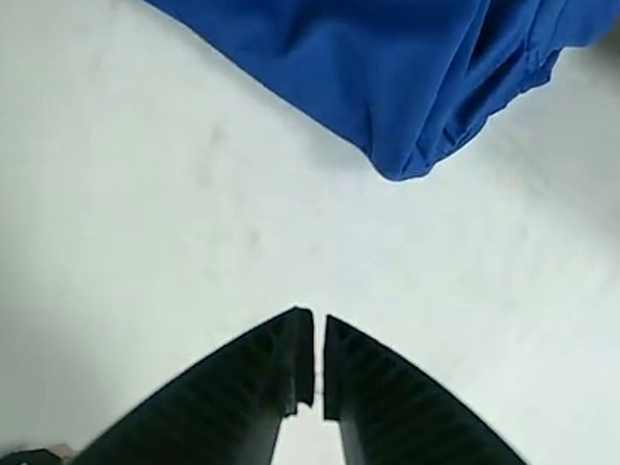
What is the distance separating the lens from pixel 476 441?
3.74 inches

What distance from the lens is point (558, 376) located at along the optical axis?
266mm

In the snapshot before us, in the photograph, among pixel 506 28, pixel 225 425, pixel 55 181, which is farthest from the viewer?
pixel 55 181

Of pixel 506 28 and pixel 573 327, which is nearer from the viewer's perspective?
pixel 506 28

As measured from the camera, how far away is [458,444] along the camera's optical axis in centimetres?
9.5

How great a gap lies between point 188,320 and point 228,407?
15.6 centimetres

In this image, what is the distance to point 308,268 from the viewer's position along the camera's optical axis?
0.827 feet

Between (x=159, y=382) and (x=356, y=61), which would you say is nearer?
(x=356, y=61)

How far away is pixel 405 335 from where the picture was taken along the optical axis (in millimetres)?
260

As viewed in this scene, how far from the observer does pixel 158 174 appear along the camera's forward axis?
0.793ft

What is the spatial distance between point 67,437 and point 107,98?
5.17 inches

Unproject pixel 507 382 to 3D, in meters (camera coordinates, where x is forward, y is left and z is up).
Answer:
(0.266, -0.080, -0.061)

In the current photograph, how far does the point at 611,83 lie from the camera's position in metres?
0.238

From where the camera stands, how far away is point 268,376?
114mm

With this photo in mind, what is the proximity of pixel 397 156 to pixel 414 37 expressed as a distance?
37 mm

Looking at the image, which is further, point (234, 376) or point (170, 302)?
point (170, 302)

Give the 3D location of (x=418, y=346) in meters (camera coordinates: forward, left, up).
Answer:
(0.261, -0.043, -0.045)

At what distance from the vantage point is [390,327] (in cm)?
25.9

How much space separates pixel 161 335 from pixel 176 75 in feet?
0.316

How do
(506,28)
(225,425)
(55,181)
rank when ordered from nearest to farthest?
(225,425) → (506,28) → (55,181)

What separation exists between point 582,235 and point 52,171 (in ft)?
0.640

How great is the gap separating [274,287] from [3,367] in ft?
0.344

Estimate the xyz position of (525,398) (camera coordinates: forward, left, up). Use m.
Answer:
(0.269, -0.088, -0.068)
